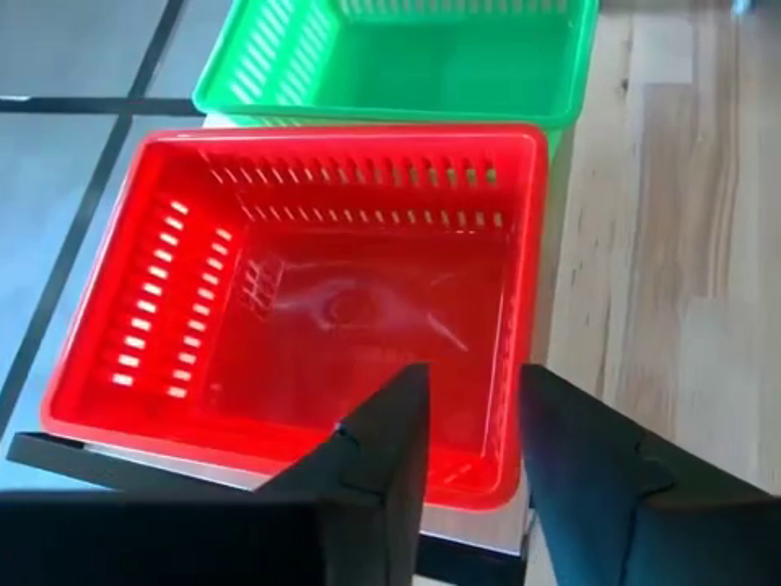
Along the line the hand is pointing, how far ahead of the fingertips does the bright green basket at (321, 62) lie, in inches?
Approx. 16.1 in
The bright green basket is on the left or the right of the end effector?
Left
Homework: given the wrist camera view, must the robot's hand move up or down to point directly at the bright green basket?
Up
